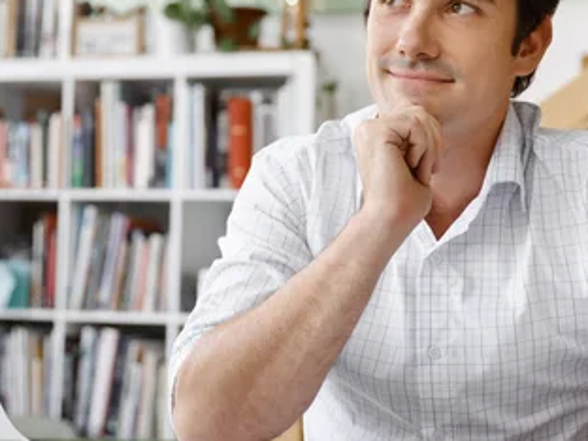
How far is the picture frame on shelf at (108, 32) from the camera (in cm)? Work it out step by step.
Endpoints: (73, 34), (145, 31)
Actual span ≈ 24.0 cm
Apparent span = √((145 - 73)² + (34 - 31)²) = 72 px
Focal length ≈ 1170 px
Distance = focal length · actual span / apparent span = 1170 · 24.0 / 72 = 390.0 cm
